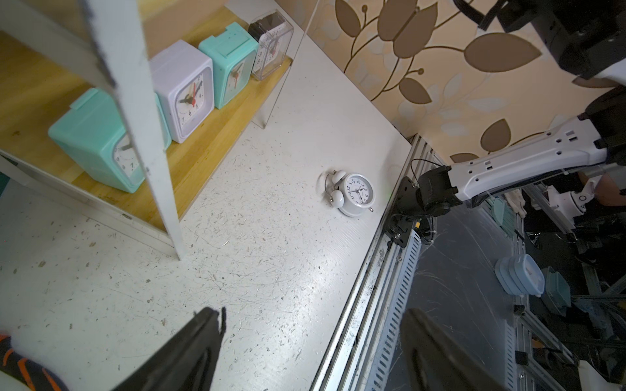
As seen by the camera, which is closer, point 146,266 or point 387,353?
point 146,266

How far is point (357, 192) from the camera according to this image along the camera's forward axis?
47.3 centimetres

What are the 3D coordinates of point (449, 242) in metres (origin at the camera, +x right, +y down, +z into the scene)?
(0.385, 0.125, 0.613)

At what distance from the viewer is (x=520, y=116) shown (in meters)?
0.590

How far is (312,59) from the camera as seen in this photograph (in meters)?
0.629

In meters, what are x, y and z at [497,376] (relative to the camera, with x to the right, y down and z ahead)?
(0.443, 0.404, 0.518)

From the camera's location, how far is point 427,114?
0.707 metres

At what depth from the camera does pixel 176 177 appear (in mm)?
205

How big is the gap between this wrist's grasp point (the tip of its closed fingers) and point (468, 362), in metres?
0.056

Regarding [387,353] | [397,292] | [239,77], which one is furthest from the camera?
[397,292]

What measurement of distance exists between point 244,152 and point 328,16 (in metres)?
0.540

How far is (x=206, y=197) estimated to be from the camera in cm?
36.6

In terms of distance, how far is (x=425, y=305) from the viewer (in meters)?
0.494

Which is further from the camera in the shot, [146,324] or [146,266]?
[146,266]

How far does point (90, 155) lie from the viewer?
0.140 meters

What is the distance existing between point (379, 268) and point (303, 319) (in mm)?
200

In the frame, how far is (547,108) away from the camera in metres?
0.553

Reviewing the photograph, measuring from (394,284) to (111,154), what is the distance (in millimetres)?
501

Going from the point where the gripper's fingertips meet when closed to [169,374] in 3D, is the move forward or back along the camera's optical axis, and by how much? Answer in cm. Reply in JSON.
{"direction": "back", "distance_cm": 3.2}

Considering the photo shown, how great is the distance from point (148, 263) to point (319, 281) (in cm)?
26.9

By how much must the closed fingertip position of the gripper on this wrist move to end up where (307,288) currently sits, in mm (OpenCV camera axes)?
(-8, 106, 295)

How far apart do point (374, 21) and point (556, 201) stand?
1.190m

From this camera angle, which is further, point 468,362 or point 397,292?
point 397,292

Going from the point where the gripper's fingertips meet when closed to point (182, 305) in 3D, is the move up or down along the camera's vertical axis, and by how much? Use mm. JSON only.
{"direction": "down", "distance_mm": 92}

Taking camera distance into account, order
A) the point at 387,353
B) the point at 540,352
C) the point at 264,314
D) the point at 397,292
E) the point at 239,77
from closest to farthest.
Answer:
the point at 239,77 → the point at 264,314 → the point at 387,353 → the point at 397,292 → the point at 540,352

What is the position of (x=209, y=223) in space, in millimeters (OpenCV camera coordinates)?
(-167, 42, 354)

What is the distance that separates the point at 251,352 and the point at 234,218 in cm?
19.1
